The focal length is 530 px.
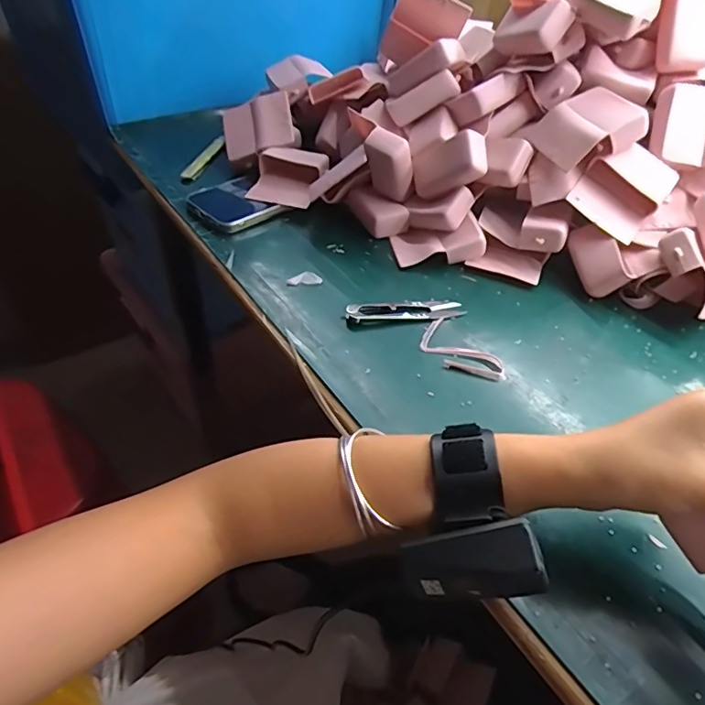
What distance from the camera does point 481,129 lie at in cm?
50.7

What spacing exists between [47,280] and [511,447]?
2.973ft

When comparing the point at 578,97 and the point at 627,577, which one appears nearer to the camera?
the point at 627,577

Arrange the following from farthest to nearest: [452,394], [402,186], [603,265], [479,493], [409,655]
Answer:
[409,655]
[402,186]
[603,265]
[452,394]
[479,493]

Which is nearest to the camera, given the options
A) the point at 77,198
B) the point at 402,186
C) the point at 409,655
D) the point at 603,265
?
the point at 603,265

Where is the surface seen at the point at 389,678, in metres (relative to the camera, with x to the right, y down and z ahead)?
(0.045, 0.394, 0.641)

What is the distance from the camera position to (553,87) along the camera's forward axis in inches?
19.83

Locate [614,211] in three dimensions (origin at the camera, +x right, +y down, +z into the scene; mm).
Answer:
(242, -131, 491)

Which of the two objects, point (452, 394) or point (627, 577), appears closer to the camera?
point (627, 577)

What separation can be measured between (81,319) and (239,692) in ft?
2.854

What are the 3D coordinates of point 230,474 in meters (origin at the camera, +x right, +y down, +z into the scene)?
(-0.069, 0.069, 0.301)

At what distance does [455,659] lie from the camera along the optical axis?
2.257ft

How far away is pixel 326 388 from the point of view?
393 mm

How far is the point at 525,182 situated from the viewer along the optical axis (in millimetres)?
509

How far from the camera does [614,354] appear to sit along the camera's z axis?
43.9cm

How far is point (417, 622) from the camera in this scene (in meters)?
0.700

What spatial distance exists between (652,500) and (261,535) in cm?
20.3

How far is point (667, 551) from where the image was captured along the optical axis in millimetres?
317

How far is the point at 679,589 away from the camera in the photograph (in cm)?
29.9

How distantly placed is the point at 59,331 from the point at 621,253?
105.9 cm

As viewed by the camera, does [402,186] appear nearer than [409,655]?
Yes

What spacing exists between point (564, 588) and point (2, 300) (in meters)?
1.033

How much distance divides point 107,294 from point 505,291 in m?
0.840
